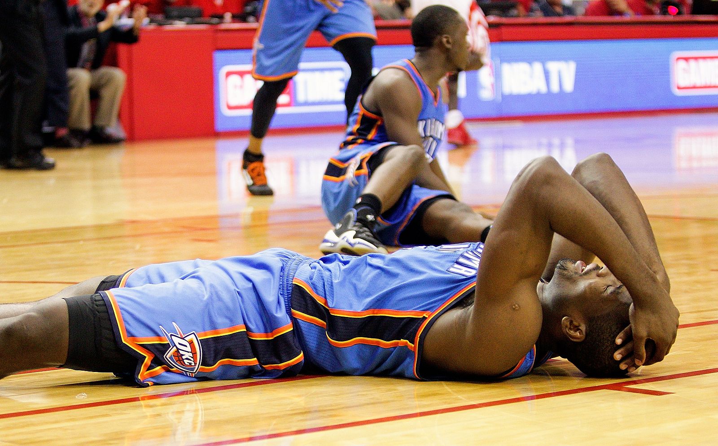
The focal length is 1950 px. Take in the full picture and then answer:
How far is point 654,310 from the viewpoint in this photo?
3402 millimetres

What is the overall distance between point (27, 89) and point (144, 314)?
8499mm

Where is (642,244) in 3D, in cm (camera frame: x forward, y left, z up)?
(380, -55, -4)

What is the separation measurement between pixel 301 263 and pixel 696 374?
886 millimetres

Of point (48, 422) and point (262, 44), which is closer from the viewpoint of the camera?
point (48, 422)

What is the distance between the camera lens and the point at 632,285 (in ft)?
11.1

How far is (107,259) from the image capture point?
6.54 metres

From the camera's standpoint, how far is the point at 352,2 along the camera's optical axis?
973cm

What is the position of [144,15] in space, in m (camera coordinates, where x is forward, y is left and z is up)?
(17.19, 1.88, 1.83)

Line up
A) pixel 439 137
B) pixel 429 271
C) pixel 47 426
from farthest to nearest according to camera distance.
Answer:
pixel 439 137
pixel 429 271
pixel 47 426

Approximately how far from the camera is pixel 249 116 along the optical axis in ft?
61.9

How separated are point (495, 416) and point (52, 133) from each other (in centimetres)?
1436

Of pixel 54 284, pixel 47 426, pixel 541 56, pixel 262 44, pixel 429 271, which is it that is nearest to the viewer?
pixel 47 426

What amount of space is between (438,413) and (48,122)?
13.7 m

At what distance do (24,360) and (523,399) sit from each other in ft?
2.95

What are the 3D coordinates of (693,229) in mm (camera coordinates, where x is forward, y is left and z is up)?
(7359, -1260, -25)

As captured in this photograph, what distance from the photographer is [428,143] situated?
7.53m

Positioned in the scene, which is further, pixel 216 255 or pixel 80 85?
pixel 80 85

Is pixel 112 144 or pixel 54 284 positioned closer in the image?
pixel 54 284

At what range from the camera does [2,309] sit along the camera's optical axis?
392 cm

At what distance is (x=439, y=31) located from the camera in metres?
7.55

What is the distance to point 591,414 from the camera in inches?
125

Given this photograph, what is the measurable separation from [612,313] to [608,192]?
0.44 meters
